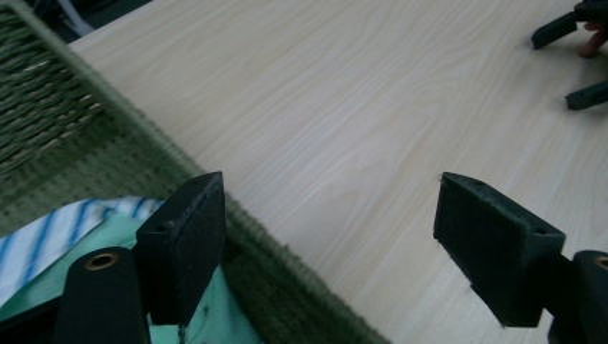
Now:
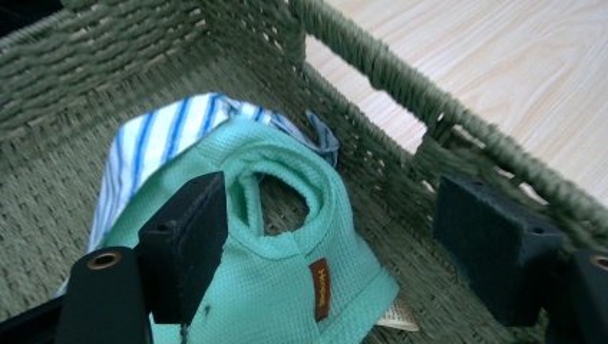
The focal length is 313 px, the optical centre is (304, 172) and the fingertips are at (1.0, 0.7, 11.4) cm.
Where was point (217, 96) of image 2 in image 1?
[89, 201]
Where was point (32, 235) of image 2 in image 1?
out of view
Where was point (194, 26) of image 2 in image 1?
[87, 109]
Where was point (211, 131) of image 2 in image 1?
[80, 239]
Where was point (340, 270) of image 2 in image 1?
out of view
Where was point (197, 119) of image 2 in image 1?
[62, 232]
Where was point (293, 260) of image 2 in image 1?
out of view
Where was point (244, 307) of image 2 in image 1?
out of view
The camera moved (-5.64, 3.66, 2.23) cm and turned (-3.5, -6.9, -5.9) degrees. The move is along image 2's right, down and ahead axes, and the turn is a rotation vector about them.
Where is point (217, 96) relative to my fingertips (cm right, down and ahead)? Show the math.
Match in image 1: (89, 201)
Lens distortion: small
With the camera's turn undone = (89, 201) rotated by (3.5, 6.9, 5.9) degrees = (140, 162)
Parallax in x = 140 - 217 = -77 px
Pixels from centre = 140 - 304 = -164 px
Depth = (focal length × move right - pixels from centre × move ahead) / parallax = (313 × (-5.64) - (-164) × 2.23) / (-77) = (-1765.32 - (-365.72)) / (-77) = -1399.6 / (-77) = 18.2 cm
Right of the camera = (x - centre x) × depth / focal length = (217 - 304) × 18.2 / 313 = -5.1 cm
Down from the camera = (y - centre y) × depth / focal length = (96 - 172) × 18.2 / 313 = -4.4 cm
Offset = (right, down, depth) - fingertips = (-5.1, -4.4, 18.2) - (1.0, 0.7, 11.4) = (-6.1, -5.1, 6.8) cm
Between the fingers? no
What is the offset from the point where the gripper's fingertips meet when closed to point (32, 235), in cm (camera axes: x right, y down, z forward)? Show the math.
Match in image 1: out of view, so can't triangulate
Depth ≈ 21.2 cm
Right of the camera ≈ -18.7 cm
Down from the camera ≈ 4.4 cm
Offset = (right, down, depth) - fingertips = (-18.7, 4.4, 21.2) - (1.0, 0.7, 11.4) = (-19.7, 3.7, 9.8) cm
Between the fingers? no
